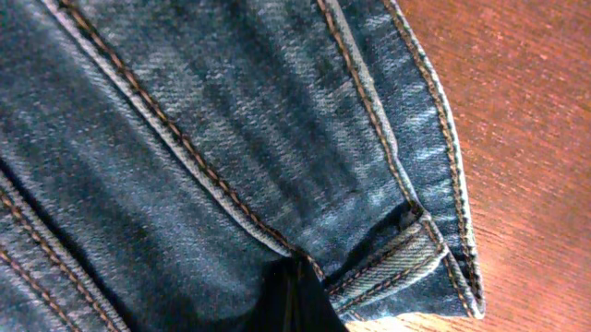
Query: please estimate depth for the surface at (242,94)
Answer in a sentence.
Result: The surface at (242,94) lies at roughly 0.089 m from the camera.
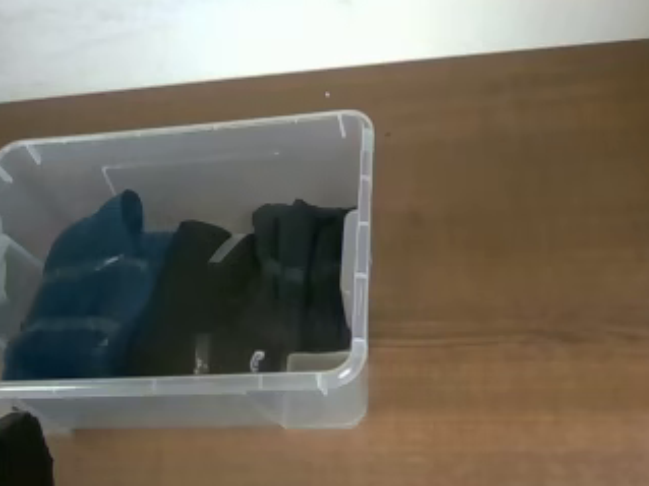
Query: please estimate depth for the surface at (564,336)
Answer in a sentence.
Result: The surface at (564,336) lies at roughly 0.596 m from the camera.
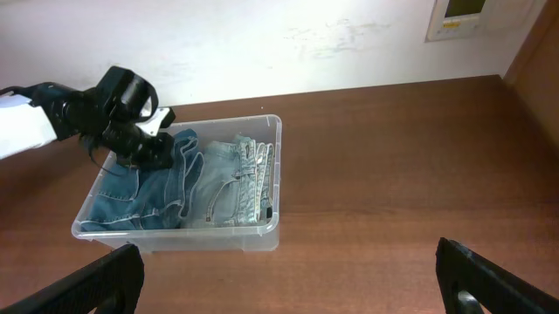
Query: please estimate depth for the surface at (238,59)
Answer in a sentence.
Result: The surface at (238,59) lies at roughly 0.797 m from the camera.
